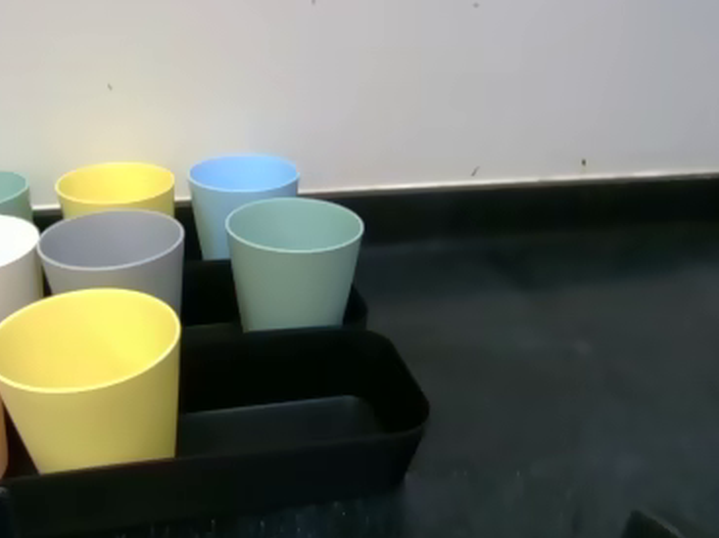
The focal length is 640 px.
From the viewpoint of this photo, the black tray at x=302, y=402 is 35.6 centimetres away.
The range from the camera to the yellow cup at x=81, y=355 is 29.5 centimetres.
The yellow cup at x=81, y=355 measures 6.6 centimetres across.
